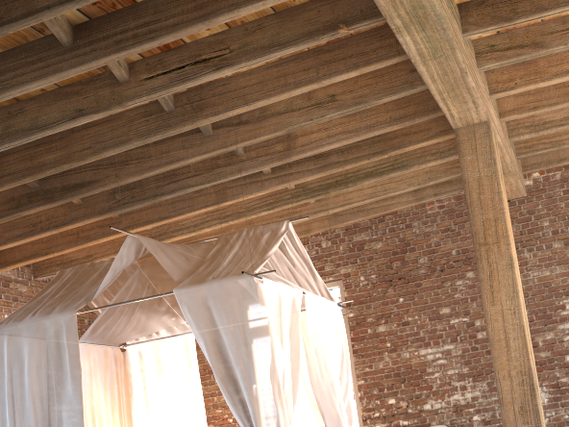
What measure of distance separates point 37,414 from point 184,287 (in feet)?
4.81

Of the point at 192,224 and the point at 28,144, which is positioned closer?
the point at 28,144

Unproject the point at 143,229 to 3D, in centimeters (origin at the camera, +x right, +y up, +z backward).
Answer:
(-135, -17, -852)

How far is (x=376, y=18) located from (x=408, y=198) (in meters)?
4.19

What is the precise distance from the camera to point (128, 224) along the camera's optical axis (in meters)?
8.52

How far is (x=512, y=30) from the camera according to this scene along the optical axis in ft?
20.4

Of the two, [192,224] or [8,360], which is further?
[192,224]

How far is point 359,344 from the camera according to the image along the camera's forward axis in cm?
925

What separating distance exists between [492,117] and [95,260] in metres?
4.63

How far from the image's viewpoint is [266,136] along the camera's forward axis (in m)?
6.82

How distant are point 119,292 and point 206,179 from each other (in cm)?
124

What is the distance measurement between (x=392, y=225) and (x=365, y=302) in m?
0.90

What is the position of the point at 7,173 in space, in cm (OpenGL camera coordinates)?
(-210, 28, -692)

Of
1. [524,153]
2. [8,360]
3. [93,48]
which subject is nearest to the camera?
[93,48]

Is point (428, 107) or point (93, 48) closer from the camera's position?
point (93, 48)

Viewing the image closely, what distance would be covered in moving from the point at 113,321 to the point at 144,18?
338 centimetres

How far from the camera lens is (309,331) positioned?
6.86 meters

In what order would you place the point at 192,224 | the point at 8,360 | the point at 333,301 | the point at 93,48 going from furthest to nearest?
the point at 192,224
the point at 333,301
the point at 8,360
the point at 93,48

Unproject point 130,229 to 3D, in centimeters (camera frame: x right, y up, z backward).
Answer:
(-147, -17, -850)

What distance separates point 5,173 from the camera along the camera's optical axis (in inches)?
273

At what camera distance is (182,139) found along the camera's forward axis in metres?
7.09

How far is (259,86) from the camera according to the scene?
20.5ft

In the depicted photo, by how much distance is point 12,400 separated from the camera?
647cm
